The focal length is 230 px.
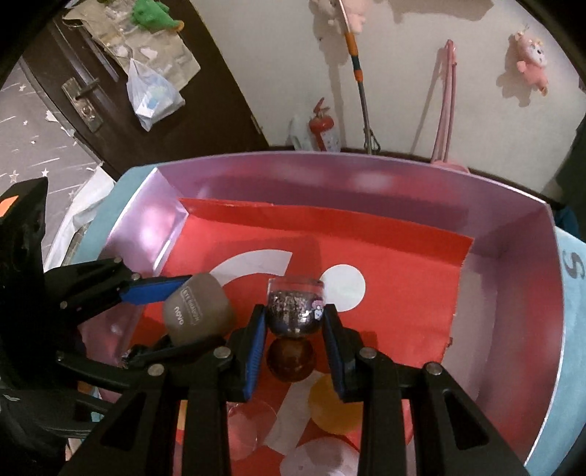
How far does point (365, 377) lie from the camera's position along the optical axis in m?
0.070

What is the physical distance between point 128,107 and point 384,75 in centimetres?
102.6

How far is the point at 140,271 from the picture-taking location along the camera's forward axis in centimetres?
19.6

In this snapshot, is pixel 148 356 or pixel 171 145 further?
pixel 171 145

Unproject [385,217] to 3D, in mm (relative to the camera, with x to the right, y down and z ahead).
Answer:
(53, -21, 122)

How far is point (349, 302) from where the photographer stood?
13.6 cm

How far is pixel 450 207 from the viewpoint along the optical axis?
0.323ft

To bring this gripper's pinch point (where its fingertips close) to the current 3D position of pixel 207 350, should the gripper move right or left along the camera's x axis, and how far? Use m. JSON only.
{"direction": "left", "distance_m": 0.049}

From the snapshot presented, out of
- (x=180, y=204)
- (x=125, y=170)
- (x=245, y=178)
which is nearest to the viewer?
(x=245, y=178)

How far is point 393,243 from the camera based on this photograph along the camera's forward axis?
0.133 m

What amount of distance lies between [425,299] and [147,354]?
161mm

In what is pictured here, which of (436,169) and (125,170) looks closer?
(436,169)

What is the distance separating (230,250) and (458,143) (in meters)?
1.133

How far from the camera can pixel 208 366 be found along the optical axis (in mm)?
68

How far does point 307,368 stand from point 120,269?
151 millimetres

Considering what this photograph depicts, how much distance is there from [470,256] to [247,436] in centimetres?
19.7

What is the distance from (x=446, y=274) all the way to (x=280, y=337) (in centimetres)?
10.6

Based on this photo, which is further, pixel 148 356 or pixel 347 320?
pixel 347 320

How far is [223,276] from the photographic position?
178 millimetres

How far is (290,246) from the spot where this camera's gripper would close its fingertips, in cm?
5.7

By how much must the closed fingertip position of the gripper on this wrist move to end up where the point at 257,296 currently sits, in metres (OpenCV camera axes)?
(-0.027, -0.006, 0.031)

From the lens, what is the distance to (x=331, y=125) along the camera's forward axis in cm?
96.8

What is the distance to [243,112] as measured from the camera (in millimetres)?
1081

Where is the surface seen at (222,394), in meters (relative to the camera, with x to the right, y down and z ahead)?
(-0.023, 0.046, 0.060)

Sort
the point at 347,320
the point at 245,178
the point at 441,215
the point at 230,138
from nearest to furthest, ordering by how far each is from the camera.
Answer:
the point at 441,215 → the point at 347,320 → the point at 245,178 → the point at 230,138

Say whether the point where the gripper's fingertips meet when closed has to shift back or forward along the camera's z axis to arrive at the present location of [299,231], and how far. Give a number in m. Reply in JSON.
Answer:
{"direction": "forward", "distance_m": 0.038}

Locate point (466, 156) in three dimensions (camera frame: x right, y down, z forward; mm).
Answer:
(851, -480, 782)
